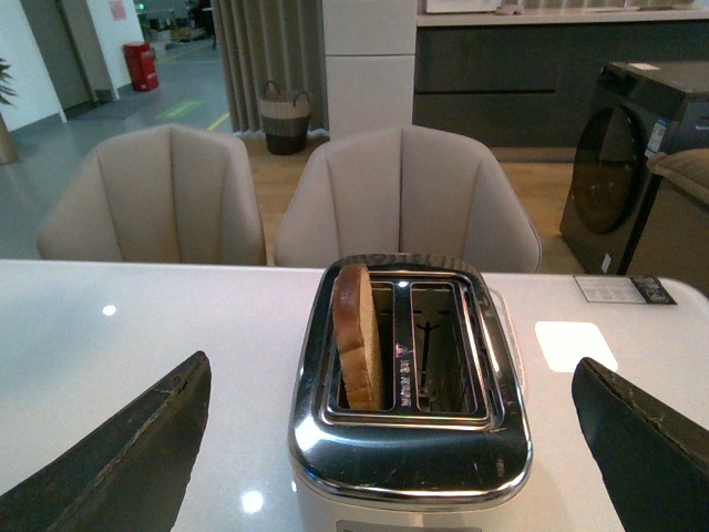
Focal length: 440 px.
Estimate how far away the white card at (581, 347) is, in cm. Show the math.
True span ≈ 9.2 cm
Opposite edges: (541, 347), (608, 347)
Apparent span = 608 - 541 = 67 px
Distance = focal length × true span / apparent span = 440 × 9.2 / 67 = 60.4 cm
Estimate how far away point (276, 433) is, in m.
0.486
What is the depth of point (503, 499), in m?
0.234
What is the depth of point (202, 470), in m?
0.450
